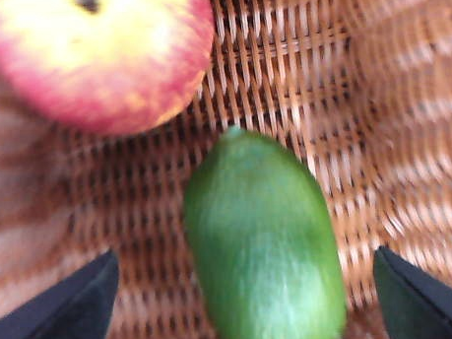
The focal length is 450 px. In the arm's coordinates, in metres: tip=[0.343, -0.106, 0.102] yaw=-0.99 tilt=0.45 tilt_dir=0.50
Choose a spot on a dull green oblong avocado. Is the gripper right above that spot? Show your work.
Dull green oblong avocado: at (266, 253)
Going straight down, the gripper lands at: (248, 254)
Gap right in the picture ≈ 0.005 m
Gap up in the picture ≈ 0.000 m
Picture right, in the arm's axes = (cos(yaw), sin(yaw)) = (cos(-0.99), sin(-0.99)) = (0.549, -0.836)
Picture up, in the arm's axes = (-sin(yaw), cos(yaw)) = (0.836, 0.549)
Move = gap right × picture right + gap up × picture up = 0.005 × (0.549, -0.836) + 0.000 × (0.836, 0.549) = (0.003, -0.004) m
Goal = tip + move = (0.343, -0.106) + (0.003, -0.004) = (0.346, -0.110) m
Distance to move = √(0.003² + (-0.004)²) = 0.005 m
Lined up (within 0.02 m)? 0.005 < 0.02, so yes
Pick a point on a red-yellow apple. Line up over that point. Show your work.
Red-yellow apple: at (94, 20)
Going straight down, the gripper lands at: (248, 254)
Gap right in the picture ≈ -0.043 m
Gap up in the picture ≈ 0.067 m
Picture right, in the arm's axes = (cos(yaw), sin(yaw)) = (cos(-0.99), sin(-0.99)) = (0.549, -0.836)
Picture up, in the arm's axes = (-sin(yaw), cos(yaw)) = (0.836, 0.549)
Move = gap right × picture right + gap up × picture up = -0.043 × (0.549, -0.836) + 0.067 × (0.836, 0.549) = (0.032, 0.073) m
Goal = tip + move = (0.343, -0.106) + (0.032, 0.073) = (0.375, -0.033) m
Distance to move = √(0.032² + 0.073²) = 0.080 m
Lined up before moving (within 0.02 m)? 0.080 ≥ 0.02, so no
